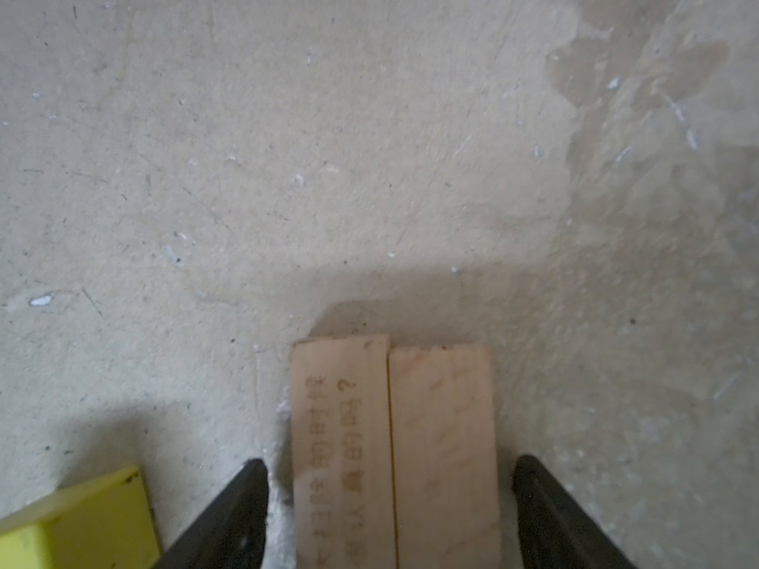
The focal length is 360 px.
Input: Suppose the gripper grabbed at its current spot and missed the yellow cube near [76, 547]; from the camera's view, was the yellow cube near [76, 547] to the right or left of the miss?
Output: left
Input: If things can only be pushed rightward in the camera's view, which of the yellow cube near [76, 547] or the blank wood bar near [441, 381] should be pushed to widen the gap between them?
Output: the blank wood bar
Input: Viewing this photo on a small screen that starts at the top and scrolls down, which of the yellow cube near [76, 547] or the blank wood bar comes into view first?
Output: the blank wood bar
